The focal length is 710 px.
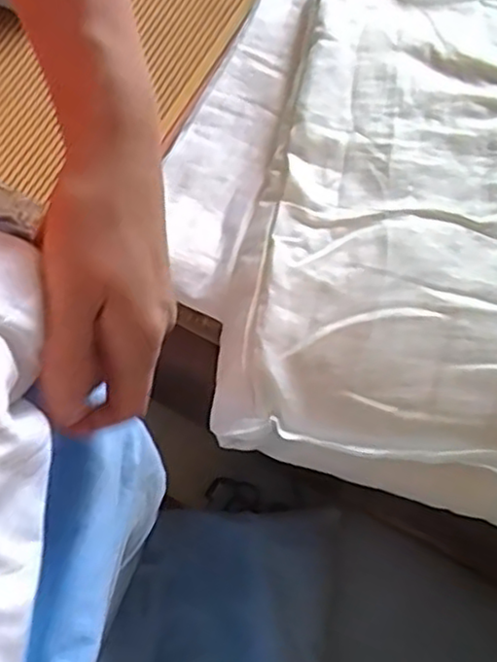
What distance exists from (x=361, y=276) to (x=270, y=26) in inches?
13.81

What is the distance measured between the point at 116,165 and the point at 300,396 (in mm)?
432

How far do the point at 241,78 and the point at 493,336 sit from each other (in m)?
0.410

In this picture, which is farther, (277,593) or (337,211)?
(277,593)

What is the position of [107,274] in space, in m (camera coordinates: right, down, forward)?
(-0.055, -0.021, 0.276)

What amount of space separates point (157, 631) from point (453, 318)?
55.2 centimetres

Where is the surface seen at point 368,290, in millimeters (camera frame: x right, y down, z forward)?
(115, -38, 688)

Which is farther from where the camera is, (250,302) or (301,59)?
(301,59)

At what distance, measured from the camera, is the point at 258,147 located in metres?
0.785

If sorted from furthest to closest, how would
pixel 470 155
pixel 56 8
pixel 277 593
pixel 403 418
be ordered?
pixel 277 593, pixel 470 155, pixel 403 418, pixel 56 8

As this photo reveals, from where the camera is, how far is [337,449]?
0.671 meters

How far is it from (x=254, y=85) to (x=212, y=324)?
28.3 cm

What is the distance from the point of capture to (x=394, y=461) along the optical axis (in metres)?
0.661

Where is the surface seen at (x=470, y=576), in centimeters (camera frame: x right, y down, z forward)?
(31.3, 34.8, 97.6)

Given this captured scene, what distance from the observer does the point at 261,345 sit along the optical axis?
67.7cm

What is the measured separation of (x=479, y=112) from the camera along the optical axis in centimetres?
75.6

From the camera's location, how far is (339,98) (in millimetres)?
760

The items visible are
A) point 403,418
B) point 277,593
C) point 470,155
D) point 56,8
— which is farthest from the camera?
point 277,593

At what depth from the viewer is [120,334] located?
29.0 cm

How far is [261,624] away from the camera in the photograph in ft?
2.849

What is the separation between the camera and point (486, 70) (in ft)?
2.528

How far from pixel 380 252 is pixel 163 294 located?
431 millimetres

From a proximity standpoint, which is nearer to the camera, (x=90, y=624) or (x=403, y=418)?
(x=90, y=624)
